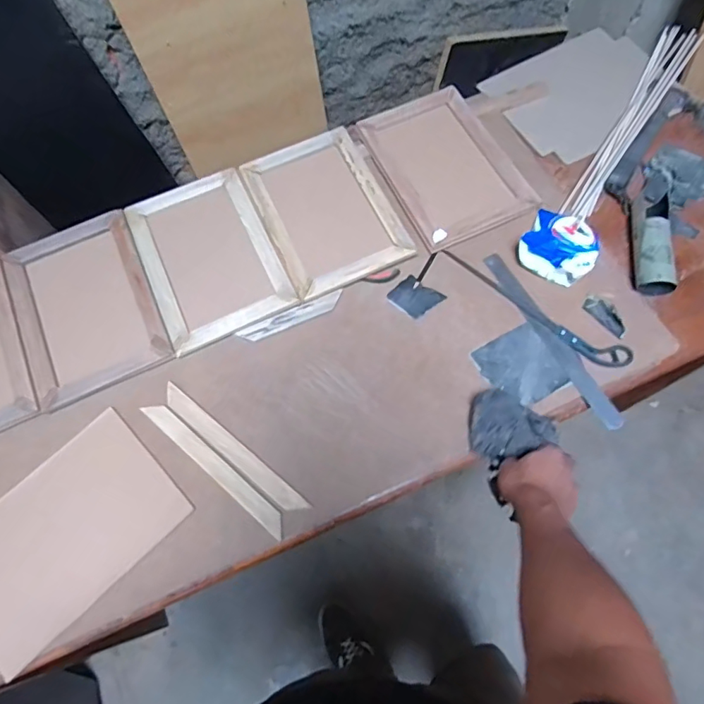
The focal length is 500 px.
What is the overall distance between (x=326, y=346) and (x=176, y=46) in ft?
2.048

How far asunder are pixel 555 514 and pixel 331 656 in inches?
39.22

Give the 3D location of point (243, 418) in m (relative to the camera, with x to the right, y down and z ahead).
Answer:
(-0.162, 0.100, 0.753)

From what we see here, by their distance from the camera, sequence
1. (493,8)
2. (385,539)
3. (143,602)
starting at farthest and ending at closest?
(385,539) > (493,8) > (143,602)

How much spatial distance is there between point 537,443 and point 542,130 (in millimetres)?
610

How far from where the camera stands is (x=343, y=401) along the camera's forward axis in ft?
2.494

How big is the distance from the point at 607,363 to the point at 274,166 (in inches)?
25.48

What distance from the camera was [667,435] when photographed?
139.8 centimetres

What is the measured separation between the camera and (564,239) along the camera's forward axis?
2.586ft

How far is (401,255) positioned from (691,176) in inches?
21.09

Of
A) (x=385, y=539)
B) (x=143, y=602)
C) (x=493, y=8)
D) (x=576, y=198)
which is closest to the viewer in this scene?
(x=143, y=602)

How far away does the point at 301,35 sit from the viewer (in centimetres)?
99.1

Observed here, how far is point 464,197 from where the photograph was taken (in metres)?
0.861

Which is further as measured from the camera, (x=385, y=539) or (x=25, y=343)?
(x=385, y=539)

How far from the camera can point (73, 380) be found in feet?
2.507

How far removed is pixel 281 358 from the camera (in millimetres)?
780

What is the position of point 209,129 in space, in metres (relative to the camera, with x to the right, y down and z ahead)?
(-0.304, -0.474, 1.073)

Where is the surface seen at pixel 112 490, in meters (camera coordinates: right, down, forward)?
(-0.343, 0.198, 0.720)

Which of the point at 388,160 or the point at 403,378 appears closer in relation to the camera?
the point at 403,378

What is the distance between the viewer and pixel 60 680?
4.048 ft

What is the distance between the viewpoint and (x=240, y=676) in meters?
1.289

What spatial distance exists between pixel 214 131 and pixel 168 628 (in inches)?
48.91

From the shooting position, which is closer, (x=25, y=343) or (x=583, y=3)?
(x=25, y=343)
